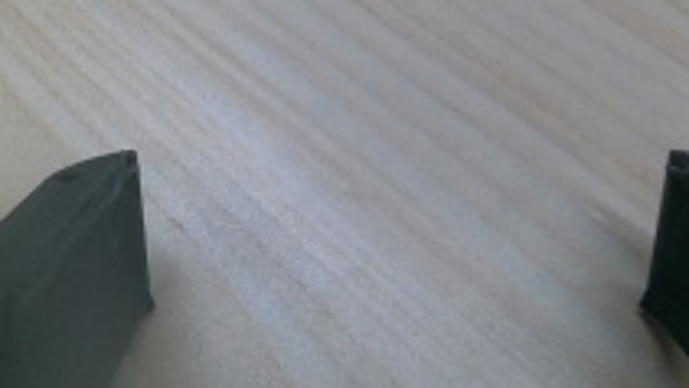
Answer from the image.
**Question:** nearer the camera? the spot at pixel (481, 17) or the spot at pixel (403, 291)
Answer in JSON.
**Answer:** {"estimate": "spot at pixel (403, 291)"}

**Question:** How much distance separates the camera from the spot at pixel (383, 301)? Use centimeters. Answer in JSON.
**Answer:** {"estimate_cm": 10.4}

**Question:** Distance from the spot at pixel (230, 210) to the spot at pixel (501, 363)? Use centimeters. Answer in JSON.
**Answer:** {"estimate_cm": 4.6}

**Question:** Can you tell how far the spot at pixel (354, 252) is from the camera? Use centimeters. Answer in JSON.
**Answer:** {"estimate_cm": 10.8}

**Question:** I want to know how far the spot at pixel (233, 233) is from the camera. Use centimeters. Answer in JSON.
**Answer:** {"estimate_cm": 10.9}

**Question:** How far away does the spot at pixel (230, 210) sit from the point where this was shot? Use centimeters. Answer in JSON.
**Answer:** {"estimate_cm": 11.0}

